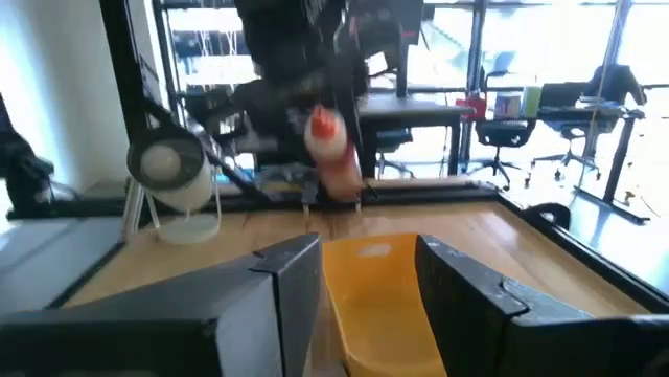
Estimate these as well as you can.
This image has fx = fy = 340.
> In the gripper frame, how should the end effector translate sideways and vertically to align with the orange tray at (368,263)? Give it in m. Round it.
0.02 right; 0.19 down
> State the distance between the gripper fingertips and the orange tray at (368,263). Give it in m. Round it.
0.34
